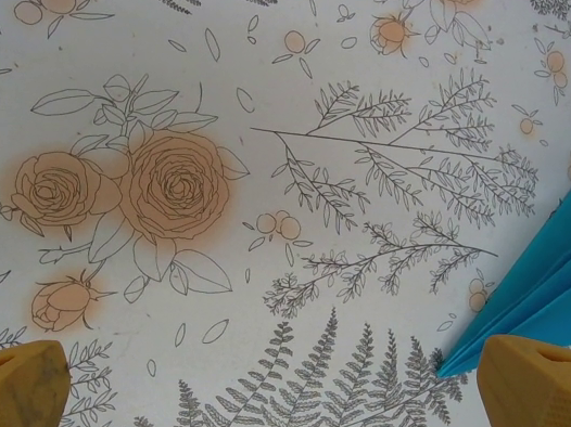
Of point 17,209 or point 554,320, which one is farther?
point 554,320

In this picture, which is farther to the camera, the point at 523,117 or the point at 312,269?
the point at 523,117

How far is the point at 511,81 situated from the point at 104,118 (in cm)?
19.8

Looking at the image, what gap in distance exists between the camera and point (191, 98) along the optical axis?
0.528 feet

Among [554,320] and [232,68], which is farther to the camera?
[554,320]

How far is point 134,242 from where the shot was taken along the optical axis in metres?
0.154

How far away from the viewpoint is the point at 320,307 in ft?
0.598

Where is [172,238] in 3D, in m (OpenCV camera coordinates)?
(-0.043, 0.010, 0.159)

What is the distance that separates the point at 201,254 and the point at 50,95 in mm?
78

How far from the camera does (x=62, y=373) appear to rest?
0.092 m

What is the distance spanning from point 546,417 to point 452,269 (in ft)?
0.448

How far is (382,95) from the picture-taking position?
19.3cm

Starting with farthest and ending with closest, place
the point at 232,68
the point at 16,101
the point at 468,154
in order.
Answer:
the point at 468,154, the point at 232,68, the point at 16,101

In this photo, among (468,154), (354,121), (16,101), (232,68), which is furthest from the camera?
(468,154)

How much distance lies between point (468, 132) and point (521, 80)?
46 mm

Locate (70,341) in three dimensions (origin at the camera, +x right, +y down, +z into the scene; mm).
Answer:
(-75, 45, 146)

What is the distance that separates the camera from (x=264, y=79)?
0.172 metres

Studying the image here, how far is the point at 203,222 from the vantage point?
6.43 inches

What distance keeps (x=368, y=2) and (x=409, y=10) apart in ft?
0.073

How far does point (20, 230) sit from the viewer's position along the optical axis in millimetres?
140

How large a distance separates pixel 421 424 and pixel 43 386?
0.570ft

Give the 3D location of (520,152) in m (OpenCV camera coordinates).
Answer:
(0.121, -0.032, 0.224)

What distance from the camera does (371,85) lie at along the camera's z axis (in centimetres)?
19.1
